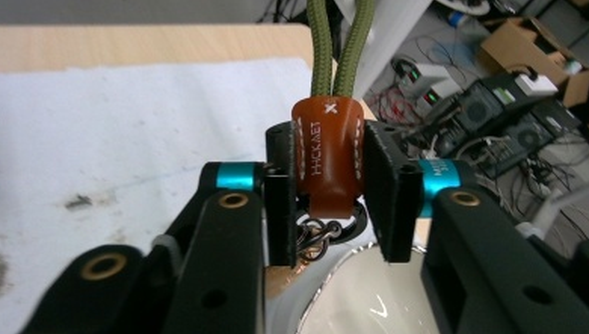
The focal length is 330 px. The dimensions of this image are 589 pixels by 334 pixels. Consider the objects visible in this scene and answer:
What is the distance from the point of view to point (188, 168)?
299mm

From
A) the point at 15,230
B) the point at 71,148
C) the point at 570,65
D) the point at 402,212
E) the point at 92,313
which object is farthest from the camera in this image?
the point at 570,65

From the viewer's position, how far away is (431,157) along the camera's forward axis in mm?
1419

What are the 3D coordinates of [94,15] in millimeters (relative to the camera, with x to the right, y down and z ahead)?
(-842, -636, 1394)

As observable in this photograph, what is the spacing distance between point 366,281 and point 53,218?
0.762ft

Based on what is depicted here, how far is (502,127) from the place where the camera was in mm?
1383

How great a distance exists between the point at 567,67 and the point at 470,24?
806mm

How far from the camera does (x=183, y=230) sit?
2.95 inches

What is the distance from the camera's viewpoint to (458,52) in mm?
2114

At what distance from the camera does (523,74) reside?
4.452ft

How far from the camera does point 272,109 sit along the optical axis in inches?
14.79

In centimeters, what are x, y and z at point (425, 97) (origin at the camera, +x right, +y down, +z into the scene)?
(62.4, -33.2, 154.8)

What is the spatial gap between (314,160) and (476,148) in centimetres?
154.2

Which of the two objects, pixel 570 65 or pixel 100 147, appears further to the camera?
pixel 570 65

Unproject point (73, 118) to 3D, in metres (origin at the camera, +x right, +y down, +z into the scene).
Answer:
(-0.192, -0.042, 0.288)

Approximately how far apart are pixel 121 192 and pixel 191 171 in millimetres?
58

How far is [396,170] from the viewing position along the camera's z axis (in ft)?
0.261

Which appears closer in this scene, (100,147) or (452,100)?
(100,147)

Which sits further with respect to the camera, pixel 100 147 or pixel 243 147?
pixel 243 147

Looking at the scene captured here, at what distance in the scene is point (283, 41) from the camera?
453mm

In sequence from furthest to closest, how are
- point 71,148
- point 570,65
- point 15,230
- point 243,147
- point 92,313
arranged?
point 570,65, point 243,147, point 71,148, point 15,230, point 92,313

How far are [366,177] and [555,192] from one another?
74.72 inches

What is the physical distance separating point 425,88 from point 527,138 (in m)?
0.502
